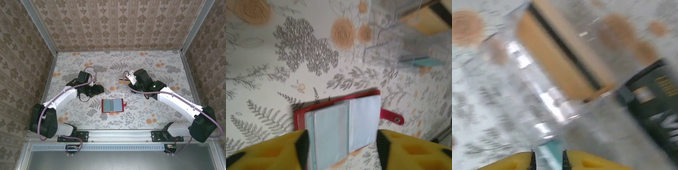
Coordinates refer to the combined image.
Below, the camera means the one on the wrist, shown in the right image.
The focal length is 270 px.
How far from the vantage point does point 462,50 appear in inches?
10.71

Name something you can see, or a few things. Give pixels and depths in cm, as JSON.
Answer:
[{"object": "tan-gold card", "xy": [559, 49], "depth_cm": 21.1}, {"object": "teal card", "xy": [550, 154], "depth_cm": 23.5}]

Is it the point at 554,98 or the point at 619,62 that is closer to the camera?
the point at 554,98

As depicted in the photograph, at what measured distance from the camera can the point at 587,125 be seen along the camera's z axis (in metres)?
0.286

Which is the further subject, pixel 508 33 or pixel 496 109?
pixel 508 33

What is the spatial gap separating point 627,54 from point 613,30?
0.032 m

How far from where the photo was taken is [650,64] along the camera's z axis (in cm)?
32.0

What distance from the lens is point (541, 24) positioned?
0.209 metres

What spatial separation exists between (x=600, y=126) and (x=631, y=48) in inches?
3.94

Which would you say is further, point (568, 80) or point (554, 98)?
point (554, 98)

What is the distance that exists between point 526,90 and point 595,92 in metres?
0.093

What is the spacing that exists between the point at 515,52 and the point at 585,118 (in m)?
0.101

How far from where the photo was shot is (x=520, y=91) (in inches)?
10.90

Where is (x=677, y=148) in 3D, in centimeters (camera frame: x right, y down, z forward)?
(8.3, 4.6, 21.0)

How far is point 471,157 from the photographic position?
0.830 feet

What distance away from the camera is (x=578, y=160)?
0.084 meters

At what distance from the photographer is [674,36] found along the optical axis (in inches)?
13.29

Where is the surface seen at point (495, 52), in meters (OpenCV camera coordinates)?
(-0.074, -0.034, 0.280)
